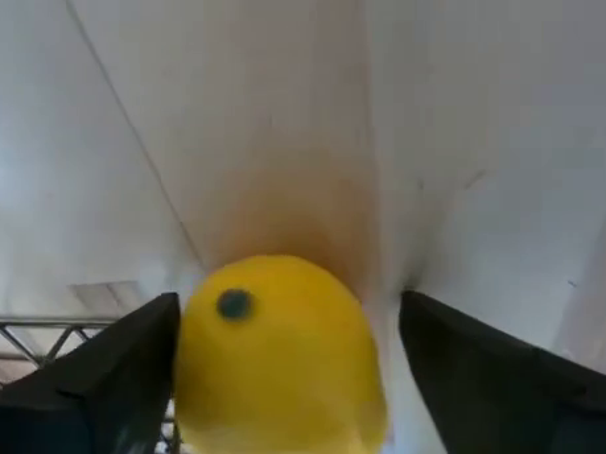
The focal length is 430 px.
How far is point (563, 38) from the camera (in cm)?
6.4
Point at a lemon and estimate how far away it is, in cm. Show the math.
Position in the image: (281, 407)
Opposite edges: (176, 365), (376, 365)
Span in pixels = 376 - 176 = 200 px
Actual span ≈ 4.2 cm
Depth = focal length × actual span / span in pixels = 430 × 4.2 / 200 = 9.0 cm
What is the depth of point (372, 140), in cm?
8.1
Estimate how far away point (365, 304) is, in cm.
11.8
